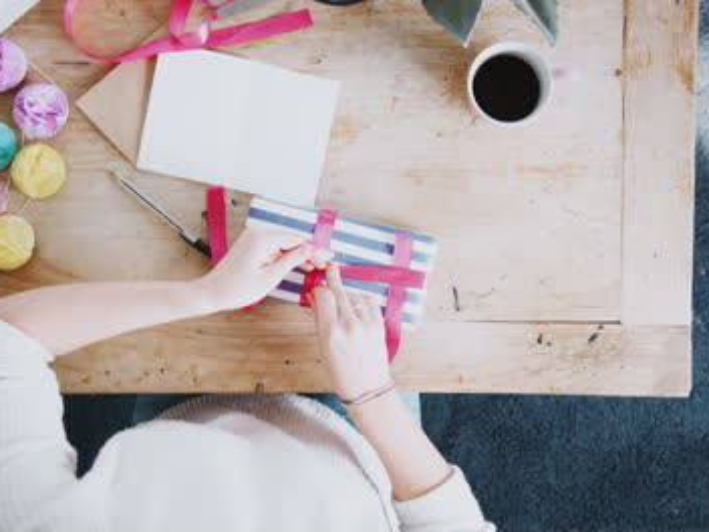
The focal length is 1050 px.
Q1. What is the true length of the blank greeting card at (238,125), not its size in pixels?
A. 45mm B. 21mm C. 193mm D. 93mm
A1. C

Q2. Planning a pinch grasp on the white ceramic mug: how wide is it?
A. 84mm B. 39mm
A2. A

